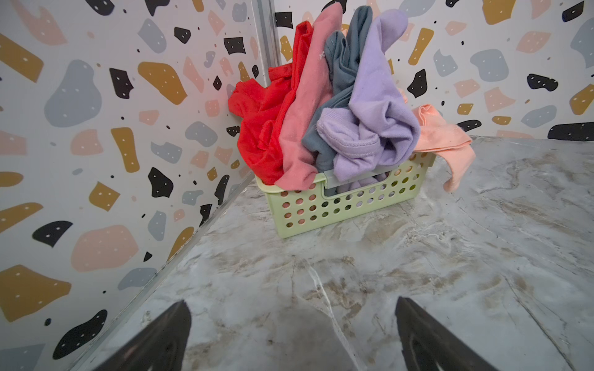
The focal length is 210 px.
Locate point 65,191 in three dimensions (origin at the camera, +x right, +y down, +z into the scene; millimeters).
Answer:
(-226, -4, 206)

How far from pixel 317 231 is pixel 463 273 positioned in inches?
5.77

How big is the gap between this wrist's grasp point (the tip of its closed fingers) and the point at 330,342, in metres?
0.102

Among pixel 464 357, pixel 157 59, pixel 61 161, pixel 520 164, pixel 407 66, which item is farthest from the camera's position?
pixel 407 66

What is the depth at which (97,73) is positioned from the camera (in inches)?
8.51

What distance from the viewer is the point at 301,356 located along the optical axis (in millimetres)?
166

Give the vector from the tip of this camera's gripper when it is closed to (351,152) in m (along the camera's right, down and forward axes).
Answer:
(0.046, -0.082, 0.068)

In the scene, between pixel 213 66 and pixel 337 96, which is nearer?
pixel 337 96

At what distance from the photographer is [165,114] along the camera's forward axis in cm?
28.5

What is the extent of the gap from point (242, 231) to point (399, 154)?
0.201 m

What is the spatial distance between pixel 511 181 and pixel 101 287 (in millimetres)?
533

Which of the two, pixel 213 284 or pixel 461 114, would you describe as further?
pixel 461 114

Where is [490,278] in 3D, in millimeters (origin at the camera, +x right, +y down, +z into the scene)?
(181, 71, 191)

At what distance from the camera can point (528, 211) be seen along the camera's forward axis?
0.789 feet

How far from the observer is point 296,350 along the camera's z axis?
0.169 metres

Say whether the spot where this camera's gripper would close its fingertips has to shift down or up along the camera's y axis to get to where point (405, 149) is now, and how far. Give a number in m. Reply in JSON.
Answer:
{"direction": "up", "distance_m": 0.084}

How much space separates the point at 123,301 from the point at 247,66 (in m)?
0.411

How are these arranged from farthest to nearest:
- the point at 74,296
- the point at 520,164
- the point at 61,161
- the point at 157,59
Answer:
the point at 520,164 → the point at 157,59 → the point at 74,296 → the point at 61,161

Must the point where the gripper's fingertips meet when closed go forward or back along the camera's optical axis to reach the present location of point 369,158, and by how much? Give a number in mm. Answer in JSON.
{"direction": "forward", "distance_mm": 70}

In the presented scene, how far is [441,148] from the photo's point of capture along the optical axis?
0.624ft

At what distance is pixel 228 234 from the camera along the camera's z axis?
0.898 ft

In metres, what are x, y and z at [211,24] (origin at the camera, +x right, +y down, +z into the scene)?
(-0.128, -0.249, 0.325)

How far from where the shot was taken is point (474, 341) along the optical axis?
0.159 meters

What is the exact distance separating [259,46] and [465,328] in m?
0.508

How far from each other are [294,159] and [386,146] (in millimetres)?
78

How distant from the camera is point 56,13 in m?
0.187

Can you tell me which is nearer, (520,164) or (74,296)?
(74,296)
